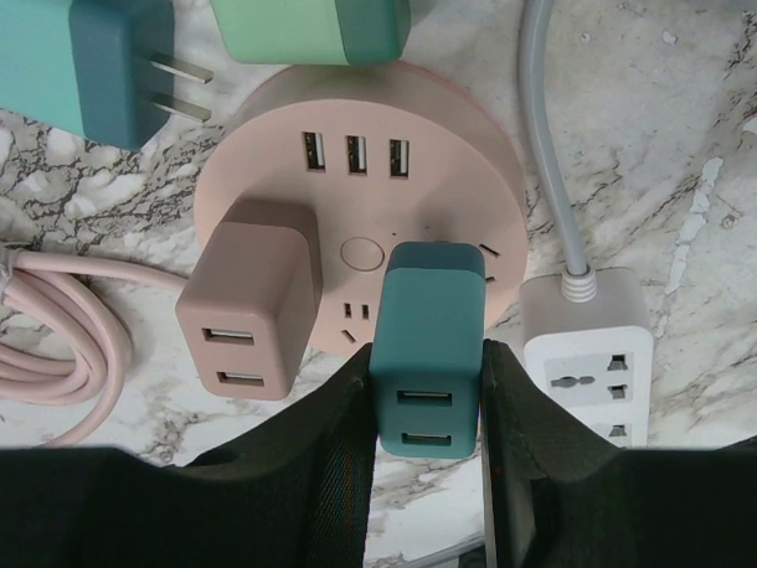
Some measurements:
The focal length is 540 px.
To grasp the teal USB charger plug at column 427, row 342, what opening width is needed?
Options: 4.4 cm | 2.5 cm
2.5 cm

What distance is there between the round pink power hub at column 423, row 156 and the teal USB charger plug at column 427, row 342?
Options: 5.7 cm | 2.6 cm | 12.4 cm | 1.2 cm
5.7 cm

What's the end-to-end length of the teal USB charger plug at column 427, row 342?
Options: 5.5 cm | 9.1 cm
5.5 cm

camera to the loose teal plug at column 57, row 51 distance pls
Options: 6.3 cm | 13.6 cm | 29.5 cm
13.6 cm

